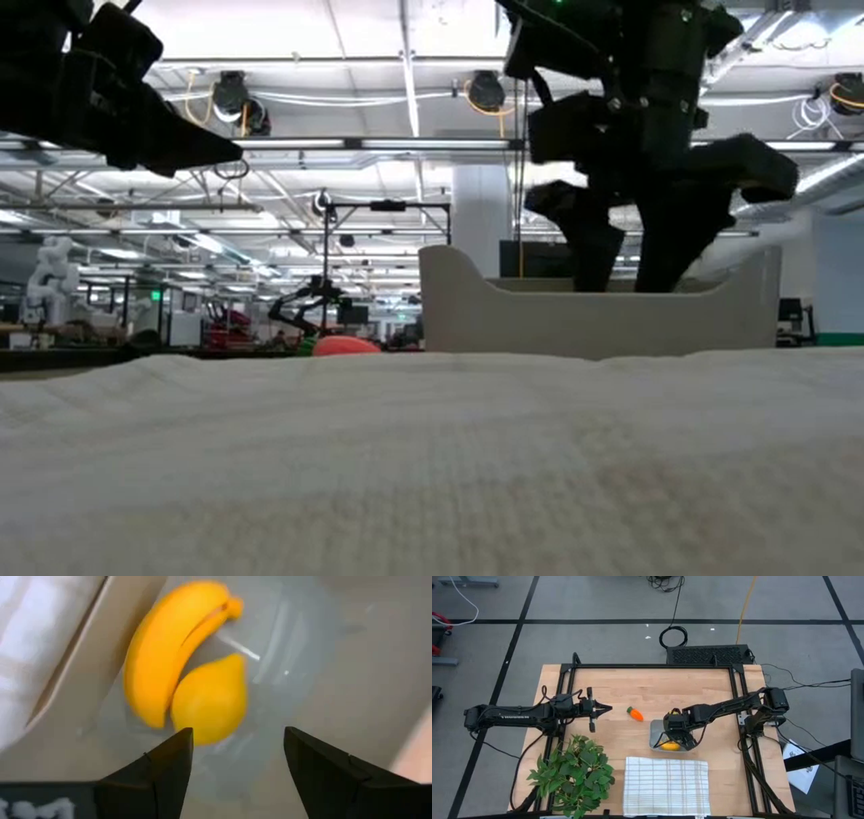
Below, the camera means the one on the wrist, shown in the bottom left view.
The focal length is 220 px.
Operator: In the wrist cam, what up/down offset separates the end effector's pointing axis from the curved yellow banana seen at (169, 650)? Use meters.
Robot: Shift 0.039 m up to line up.
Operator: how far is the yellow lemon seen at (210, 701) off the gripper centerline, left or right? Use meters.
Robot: 0.014 m left, approximately.
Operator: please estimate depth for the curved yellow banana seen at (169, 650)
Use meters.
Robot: Approximately 0.113 m.
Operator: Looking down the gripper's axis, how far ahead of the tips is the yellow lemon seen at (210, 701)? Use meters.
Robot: About 0.011 m along the axis.
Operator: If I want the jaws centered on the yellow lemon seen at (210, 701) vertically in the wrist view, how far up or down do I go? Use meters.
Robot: Estimate: 0.014 m up.
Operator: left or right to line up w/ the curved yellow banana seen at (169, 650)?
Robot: Left, as far as I can tell.
